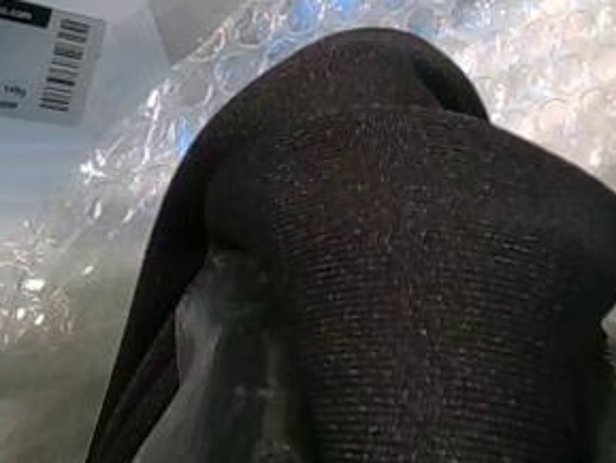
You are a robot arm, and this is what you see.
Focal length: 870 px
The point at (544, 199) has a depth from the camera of 7.0 cm.
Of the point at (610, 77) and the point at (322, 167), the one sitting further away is the point at (610, 77).
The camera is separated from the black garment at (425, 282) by 6.5 cm.
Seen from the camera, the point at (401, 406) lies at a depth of 6.1 cm.
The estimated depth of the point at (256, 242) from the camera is 7.8 cm.
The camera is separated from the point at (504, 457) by 6.0 cm.
